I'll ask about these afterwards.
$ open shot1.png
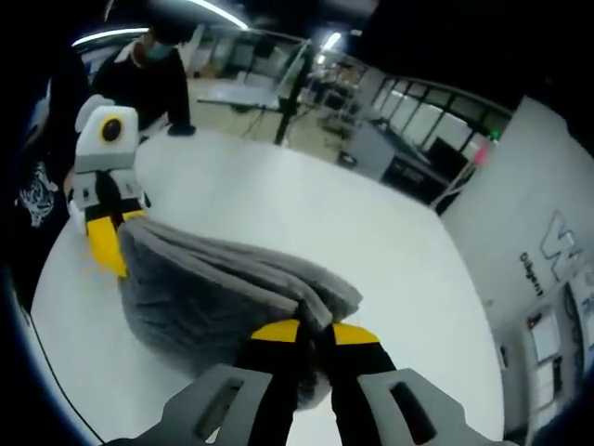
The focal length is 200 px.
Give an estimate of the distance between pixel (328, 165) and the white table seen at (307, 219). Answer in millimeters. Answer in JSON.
{"result_mm": 315}
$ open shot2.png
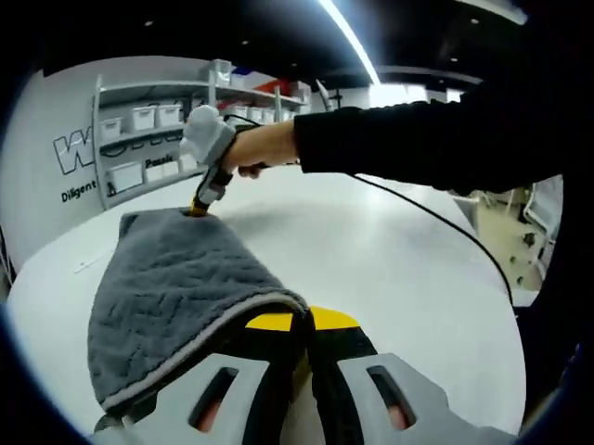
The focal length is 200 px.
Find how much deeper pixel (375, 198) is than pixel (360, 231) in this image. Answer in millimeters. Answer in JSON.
{"result_mm": 147}
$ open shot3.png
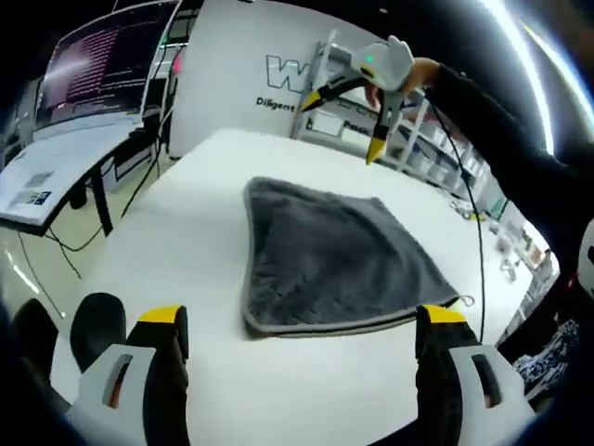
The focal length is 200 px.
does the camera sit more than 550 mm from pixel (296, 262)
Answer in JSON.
{"result": false}
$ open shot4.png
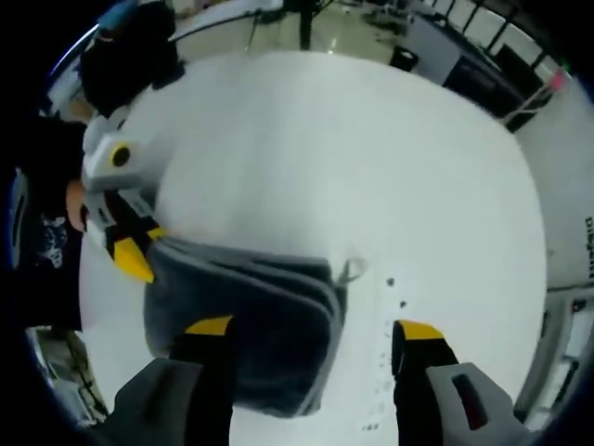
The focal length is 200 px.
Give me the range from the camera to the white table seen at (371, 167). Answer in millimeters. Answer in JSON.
{"result_mm": 246}
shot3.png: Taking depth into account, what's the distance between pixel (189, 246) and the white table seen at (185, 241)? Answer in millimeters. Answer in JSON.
{"result_mm": 11}
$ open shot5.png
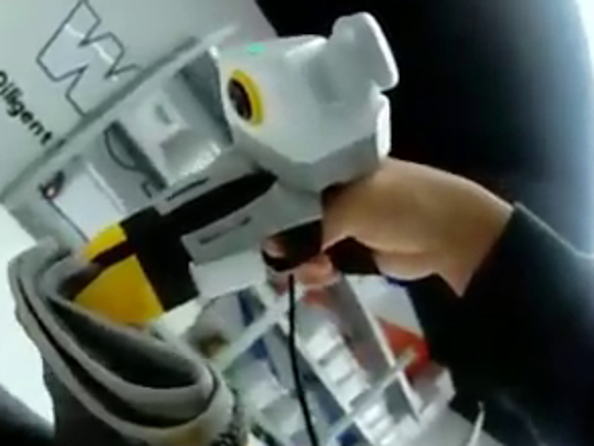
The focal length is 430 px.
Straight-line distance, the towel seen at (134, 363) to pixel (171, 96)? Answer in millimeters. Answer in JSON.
{"result_mm": 2584}
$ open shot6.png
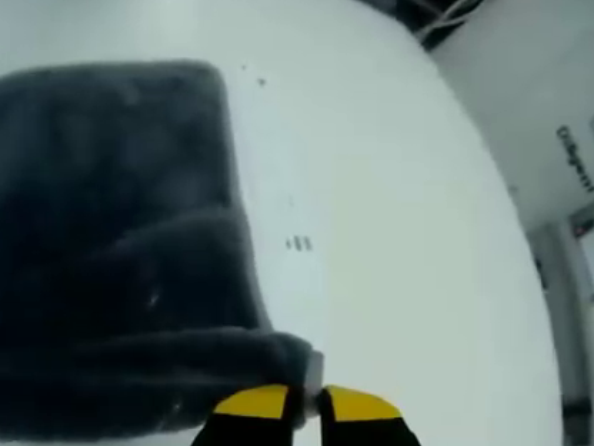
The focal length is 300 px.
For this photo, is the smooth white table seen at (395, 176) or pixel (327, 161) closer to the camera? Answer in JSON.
{"result": "pixel (327, 161)"}
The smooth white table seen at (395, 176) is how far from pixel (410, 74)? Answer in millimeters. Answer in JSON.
{"result_mm": 360}
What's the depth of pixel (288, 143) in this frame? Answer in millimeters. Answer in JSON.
{"result_mm": 301}
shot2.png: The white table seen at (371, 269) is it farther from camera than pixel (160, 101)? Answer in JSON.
{"result": false}
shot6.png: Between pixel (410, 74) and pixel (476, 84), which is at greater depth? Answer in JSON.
{"result": "pixel (476, 84)"}
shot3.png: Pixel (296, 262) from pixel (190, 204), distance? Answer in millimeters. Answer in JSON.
{"result_mm": 205}
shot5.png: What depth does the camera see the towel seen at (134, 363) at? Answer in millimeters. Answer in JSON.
{"result_mm": 132}
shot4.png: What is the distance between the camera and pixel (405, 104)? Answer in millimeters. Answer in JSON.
{"result_mm": 285}
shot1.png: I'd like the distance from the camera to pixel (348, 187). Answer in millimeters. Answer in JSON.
{"result_mm": 592}
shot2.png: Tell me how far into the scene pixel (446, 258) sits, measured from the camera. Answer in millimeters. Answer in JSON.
{"result_mm": 185}
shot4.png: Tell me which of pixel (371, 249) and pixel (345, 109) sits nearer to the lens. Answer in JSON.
{"result": "pixel (371, 249)"}
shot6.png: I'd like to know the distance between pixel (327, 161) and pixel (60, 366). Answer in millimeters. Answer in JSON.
{"result_mm": 297}
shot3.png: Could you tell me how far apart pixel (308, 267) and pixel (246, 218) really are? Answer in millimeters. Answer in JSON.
{"result_mm": 132}
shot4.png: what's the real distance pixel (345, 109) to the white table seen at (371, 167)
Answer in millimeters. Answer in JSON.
{"result_mm": 116}
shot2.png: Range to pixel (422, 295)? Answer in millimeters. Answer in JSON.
{"result_mm": 145}
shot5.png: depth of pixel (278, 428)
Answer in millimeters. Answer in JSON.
{"result_mm": 3149}
